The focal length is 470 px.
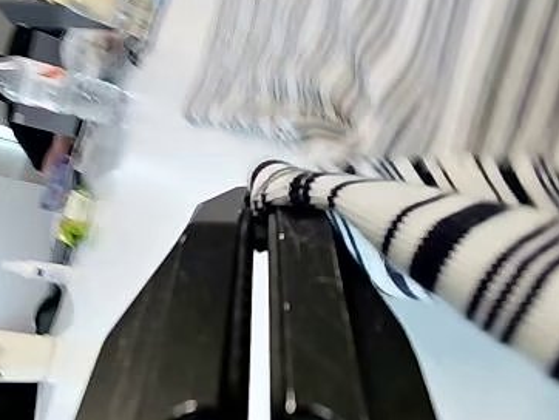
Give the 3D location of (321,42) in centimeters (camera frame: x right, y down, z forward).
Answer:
(2.0, -8.0, 21.6)

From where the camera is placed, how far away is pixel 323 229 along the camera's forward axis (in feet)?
0.242

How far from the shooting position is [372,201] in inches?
3.19

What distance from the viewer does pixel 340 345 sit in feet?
0.195

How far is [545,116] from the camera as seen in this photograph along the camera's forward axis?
0.386ft

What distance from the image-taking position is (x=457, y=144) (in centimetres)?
13.6

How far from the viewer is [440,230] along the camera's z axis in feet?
0.264

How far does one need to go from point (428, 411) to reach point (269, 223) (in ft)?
0.118

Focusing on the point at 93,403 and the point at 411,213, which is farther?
the point at 411,213

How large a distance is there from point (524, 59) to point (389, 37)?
0.193ft

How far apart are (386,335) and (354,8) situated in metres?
0.174

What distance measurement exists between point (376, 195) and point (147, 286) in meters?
0.041

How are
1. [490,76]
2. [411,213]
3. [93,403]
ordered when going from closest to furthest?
[93,403] < [411,213] < [490,76]

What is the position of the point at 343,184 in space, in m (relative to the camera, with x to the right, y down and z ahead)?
(0.012, -0.005, 0.085)

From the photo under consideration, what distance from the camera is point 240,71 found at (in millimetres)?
307

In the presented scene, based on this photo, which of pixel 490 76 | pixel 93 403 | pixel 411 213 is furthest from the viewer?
pixel 490 76

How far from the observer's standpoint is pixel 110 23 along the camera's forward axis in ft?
2.266

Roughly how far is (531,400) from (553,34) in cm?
9.3

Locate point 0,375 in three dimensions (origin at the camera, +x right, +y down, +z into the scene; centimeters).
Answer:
(-42.8, 25.3, 73.4)

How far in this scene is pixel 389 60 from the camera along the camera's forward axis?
170 mm
